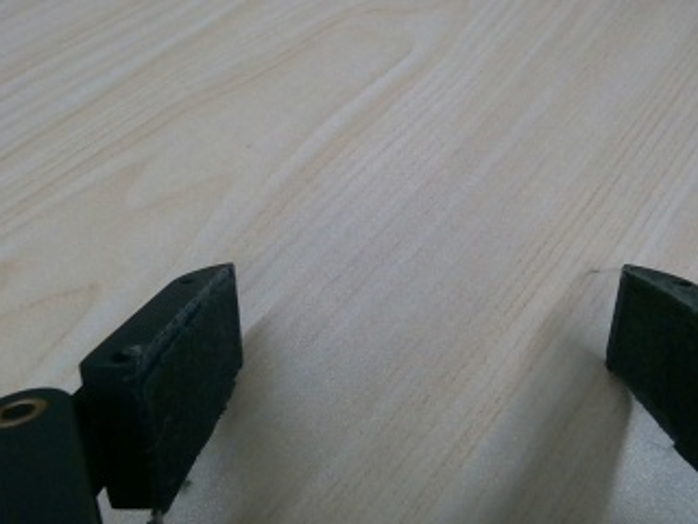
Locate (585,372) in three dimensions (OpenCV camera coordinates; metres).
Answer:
(0.051, 0.024, 0.098)

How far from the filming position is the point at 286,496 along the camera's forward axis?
3.59 inches

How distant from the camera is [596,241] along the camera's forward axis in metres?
0.113

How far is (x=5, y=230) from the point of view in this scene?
12.5 centimetres

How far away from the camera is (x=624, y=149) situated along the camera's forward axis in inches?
4.95

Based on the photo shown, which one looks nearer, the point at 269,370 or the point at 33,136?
the point at 269,370

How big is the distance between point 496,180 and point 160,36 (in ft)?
0.390

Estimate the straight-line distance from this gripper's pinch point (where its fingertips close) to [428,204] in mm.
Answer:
24

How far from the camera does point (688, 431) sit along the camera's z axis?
69 mm

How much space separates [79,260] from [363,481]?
0.279ft

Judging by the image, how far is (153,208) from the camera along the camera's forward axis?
4.95 inches

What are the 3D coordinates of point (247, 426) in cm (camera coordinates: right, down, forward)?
(-2.0, 3.4, 9.8)

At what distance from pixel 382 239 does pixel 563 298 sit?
4.5 centimetres

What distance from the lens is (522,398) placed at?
96 mm

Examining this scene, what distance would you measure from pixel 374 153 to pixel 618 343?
0.076 meters

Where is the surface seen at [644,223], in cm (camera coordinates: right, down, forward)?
(7.5, -1.0, 11.4)

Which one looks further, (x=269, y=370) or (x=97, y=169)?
(x=97, y=169)

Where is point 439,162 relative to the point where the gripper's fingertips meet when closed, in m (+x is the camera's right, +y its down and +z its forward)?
(0.007, -0.034, 0.015)

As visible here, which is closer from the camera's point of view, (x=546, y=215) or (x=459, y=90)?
(x=546, y=215)

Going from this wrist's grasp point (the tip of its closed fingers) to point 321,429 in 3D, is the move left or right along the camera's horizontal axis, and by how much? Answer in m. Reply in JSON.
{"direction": "left", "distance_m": 0.024}

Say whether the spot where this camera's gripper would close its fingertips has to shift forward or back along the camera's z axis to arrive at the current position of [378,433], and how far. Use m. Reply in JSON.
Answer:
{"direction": "back", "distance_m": 0.017}

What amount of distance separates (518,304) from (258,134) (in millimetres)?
84

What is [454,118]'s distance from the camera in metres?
0.134

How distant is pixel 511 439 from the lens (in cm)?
9.3

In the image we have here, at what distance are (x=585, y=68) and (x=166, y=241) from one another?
0.435ft
